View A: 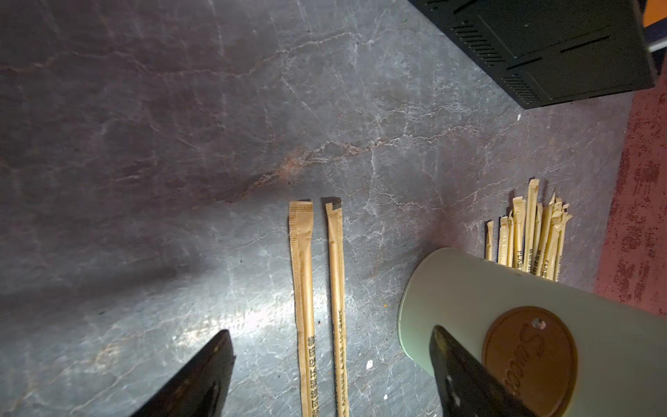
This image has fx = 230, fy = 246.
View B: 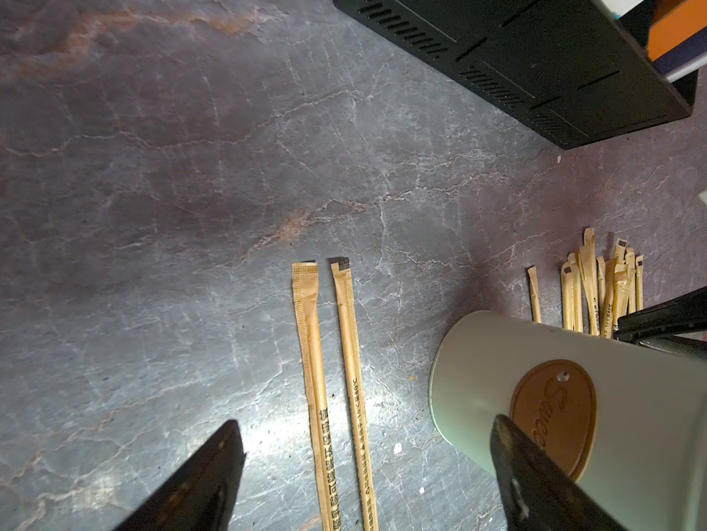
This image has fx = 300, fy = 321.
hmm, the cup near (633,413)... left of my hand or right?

right

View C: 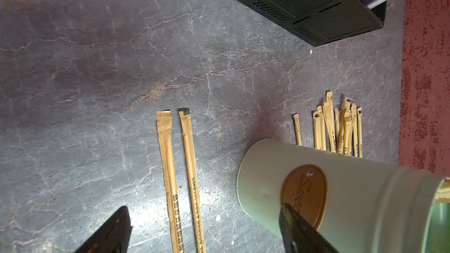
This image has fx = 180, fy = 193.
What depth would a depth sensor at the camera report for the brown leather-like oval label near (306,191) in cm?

15.8

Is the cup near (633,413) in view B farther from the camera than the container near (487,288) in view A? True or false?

false

